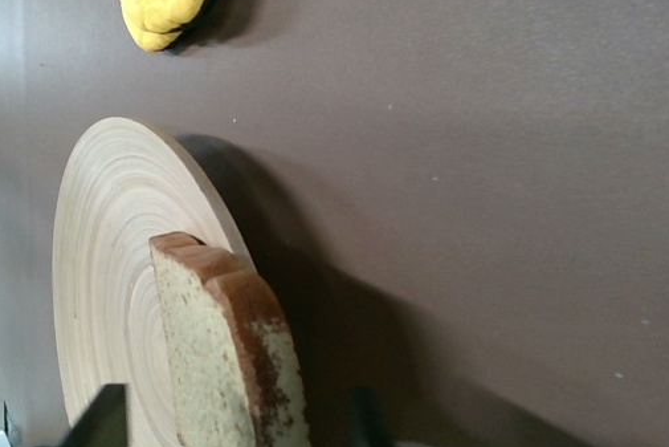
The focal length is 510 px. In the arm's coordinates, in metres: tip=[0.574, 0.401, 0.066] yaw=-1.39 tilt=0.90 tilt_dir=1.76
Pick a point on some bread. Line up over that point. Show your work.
Bread: pixel (231, 393)
Going straight down, the gripper lands at: (239, 407)
Error right in the picture ≈ -0.006 m
Error up in the picture ≈ 0.003 m
Picture right, in the arm's axes = (cos(yaw), sin(yaw)) = (cos(-1.39), sin(-1.39)) = (0.180, -0.984)
Picture up, in the arm's axes = (-sin(yaw), cos(yaw)) = (0.984, 0.180)
Move = error right × picture right + error up × picture up = -0.006 × (0.180, -0.984) + 0.003 × (0.984, 0.180) = (0.002, 0.006) m
Goal = tip + move = (0.574, 0.401) + (0.002, 0.006) = (0.576, 0.407) m
Length of the move = √(0.002² + 0.006²) = 0.006 m
Lined up before moving (within 0.02 m)? 0.006 < 0.02, so yes
